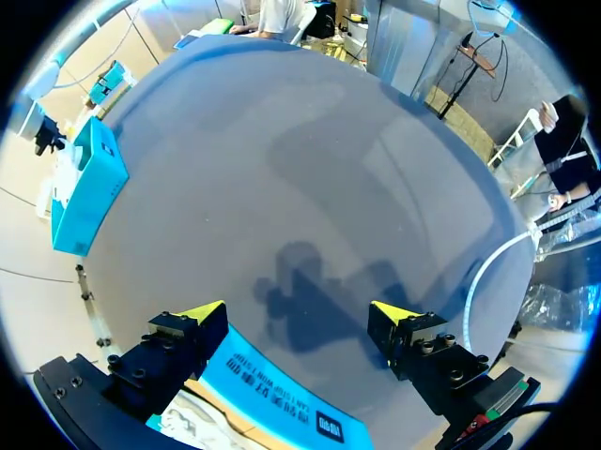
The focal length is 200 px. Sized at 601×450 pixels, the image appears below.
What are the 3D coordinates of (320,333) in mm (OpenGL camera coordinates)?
(33, -159, -274)

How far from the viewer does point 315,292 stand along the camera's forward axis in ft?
0.95

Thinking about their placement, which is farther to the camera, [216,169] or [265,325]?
[216,169]

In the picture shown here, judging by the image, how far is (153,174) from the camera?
1.168 ft

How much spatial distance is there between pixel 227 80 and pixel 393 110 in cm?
44.4

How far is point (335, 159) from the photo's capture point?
33.4 cm

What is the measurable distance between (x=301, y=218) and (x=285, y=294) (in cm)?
12.1

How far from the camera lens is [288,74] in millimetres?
398

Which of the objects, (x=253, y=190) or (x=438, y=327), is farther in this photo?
(x=253, y=190)

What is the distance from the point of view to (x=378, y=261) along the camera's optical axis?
29.3 centimetres

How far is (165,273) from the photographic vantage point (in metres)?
0.31

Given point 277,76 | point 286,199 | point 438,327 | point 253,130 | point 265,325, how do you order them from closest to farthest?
point 438,327, point 265,325, point 286,199, point 253,130, point 277,76

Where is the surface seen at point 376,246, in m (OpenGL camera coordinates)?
(0.122, -0.026, -0.298)

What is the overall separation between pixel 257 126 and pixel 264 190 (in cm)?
15.2

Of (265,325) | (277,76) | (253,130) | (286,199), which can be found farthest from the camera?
(277,76)

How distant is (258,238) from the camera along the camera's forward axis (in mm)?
311

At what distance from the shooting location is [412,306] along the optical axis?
272 mm

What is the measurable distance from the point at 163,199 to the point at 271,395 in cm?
39.9

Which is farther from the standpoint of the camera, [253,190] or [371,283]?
[253,190]

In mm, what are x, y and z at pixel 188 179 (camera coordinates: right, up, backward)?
(-221, 100, -344)

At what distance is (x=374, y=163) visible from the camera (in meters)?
0.33

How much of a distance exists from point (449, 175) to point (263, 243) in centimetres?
39.4

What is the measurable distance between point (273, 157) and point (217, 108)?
0.737 feet
